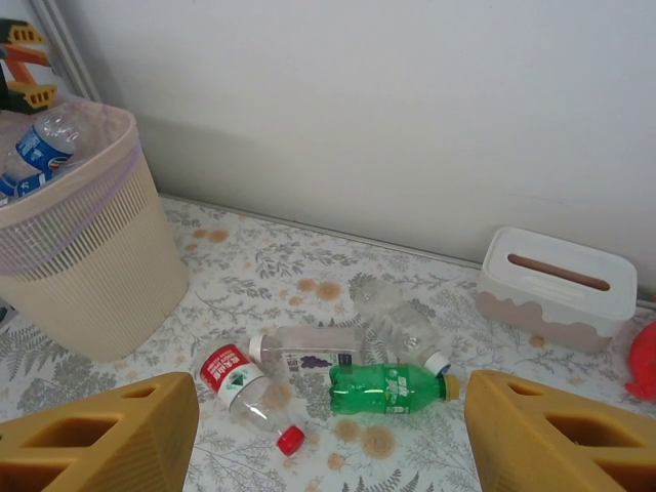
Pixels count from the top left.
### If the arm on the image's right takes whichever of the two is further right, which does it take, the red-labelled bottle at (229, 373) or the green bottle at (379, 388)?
the green bottle

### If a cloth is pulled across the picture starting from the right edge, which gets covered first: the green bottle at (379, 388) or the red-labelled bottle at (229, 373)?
the green bottle

